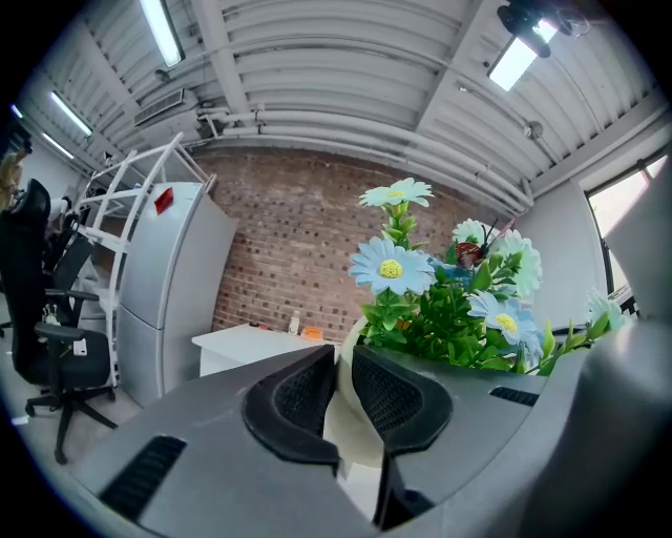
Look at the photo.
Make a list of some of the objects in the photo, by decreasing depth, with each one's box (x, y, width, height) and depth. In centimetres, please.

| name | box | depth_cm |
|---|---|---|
| orange object | [301, 327, 22, 13] | 107.4 |
| small white bottle | [288, 310, 11, 25] | 107.1 |

